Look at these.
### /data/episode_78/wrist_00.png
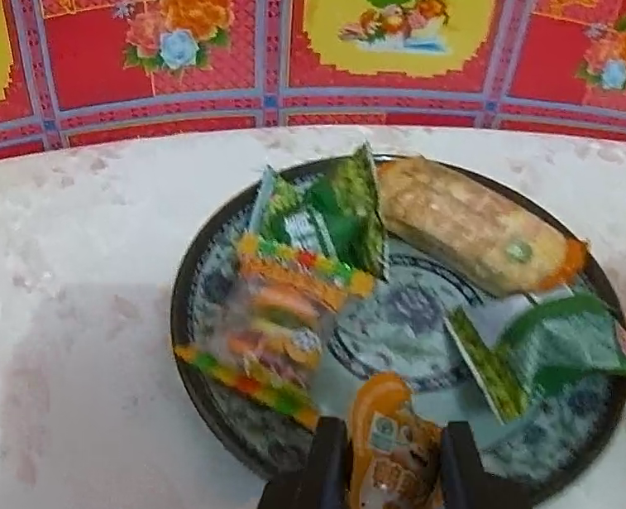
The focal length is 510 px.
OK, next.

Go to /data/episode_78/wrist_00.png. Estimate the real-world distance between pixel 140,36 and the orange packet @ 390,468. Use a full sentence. The distance of pixel 140,36 from the orange packet @ 390,468 is about 26.8 cm.
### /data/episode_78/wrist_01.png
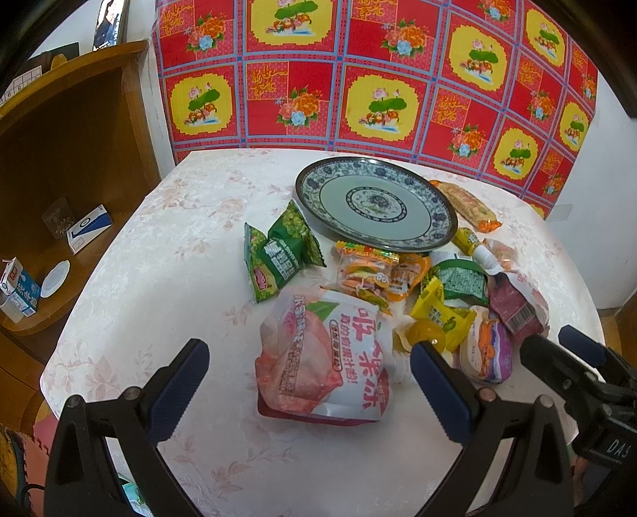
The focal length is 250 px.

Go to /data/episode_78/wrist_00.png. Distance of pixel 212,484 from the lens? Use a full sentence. The image puts pixel 212,484 at a depth of 14.8 cm.
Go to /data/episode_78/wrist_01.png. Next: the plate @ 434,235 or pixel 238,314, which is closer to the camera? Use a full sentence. Of the plate @ 434,235 and pixel 238,314, the shallower in depth is pixel 238,314.
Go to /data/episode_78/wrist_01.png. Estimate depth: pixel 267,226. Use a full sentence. The depth of pixel 267,226 is 22.0 cm.
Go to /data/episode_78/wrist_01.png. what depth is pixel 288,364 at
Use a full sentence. From the look of it, pixel 288,364 is 10.4 cm from the camera.
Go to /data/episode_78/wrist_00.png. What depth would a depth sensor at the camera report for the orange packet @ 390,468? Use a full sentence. Looking through the camera, the orange packet @ 390,468 is about 10.5 cm away.
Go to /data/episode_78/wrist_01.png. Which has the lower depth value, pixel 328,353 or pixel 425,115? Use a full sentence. Of pixel 328,353 and pixel 425,115, the lower depth value goes to pixel 328,353.
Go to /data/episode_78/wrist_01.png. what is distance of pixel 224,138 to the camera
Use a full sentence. Pixel 224,138 has a depth from the camera of 35.7 cm.
